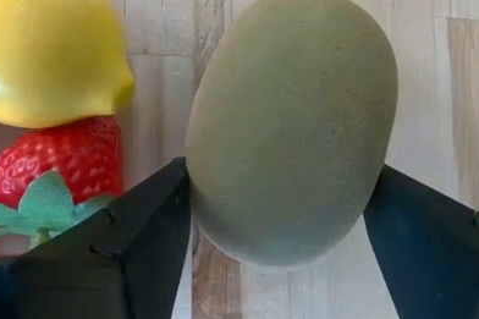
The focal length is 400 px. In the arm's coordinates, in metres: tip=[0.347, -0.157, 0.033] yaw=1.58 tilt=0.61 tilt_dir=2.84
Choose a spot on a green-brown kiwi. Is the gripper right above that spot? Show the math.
Green-brown kiwi: at (293, 125)
Where the gripper would land: (277, 184)
Offset right in the image ~ -0.005 m (measured in the arm's xy plane; from this camera angle, the point appears right of the landing spot)
Offset up in the image ~ 0.011 m
Image right, in the arm's axes = (cos(yaw), sin(yaw)) = (cos(1.58), sin(1.58)) = (-0.009, 1.000)
Image up, in the arm's axes = (-sin(yaw), cos(yaw)) = (-1.000, -0.009)
Move = offset right * image right + offset up * image up = -0.005 * (-0.009, 1.000) + 0.011 * (-1.000, -0.009) = (-0.011, -0.005) m
Goal = tip + move = (0.347, -0.157) + (-0.011, -0.005) = (0.336, -0.162) m
Distance to move = sqrt((-0.011)**2 + (-0.005)**2) = 0.012 m
Lined up (within 0.02 m)? 0.012 < 0.02, so yes
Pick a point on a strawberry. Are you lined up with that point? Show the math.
Strawberry: at (56, 168)
Where the gripper would land: (277, 184)
Offset right in the image ~ -0.055 m
Offset up in the image ~ 0.003 m
Image right, in the arm's axes = (cos(yaw), sin(yaw)) = (cos(1.58), sin(1.58)) = (-0.009, 1.000)
Image up, in the arm's axes = (-sin(yaw), cos(yaw)) = (-1.000, -0.009)
Move = offset right * image right + offset up * image up = -0.055 * (-0.009, 1.000) + 0.003 * (-1.000, -0.009) = (-0.003, -0.055) m
Goal = tip + move = (0.347, -0.157) + (-0.003, -0.055) = (0.344, -0.212) m
Distance to move = sqrt((-0.003)**2 + (-0.055)**2) = 0.055 m
Lined up (within 0.02 m)? 0.055 >= 0.02, so no
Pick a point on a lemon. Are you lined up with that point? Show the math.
Lemon: at (12, 33)
Where the gripper would land: (277, 184)
Offset right in the image ~ -0.064 m
Offset up in the image ~ 0.030 m
Image right, in the arm's axes = (cos(yaw), sin(yaw)) = (cos(1.58), sin(1.58)) = (-0.009, 1.000)
Image up, in the arm's axes = (-sin(yaw), cos(yaw)) = (-1.000, -0.009)
Move = offset right * image right + offset up * image up = -0.064 * (-0.009, 1.000) + 0.030 * (-1.000, -0.009) = (-0.029, -0.064) m
Goal = tip + move = (0.347, -0.157) + (-0.029, -0.064) = (0.318, -0.221) m
Distance to move = sqrt((-0.029)**2 + (-0.064)**2) = 0.070 m
Lined up (within 0.02 m)? 0.070 >= 0.02, so no
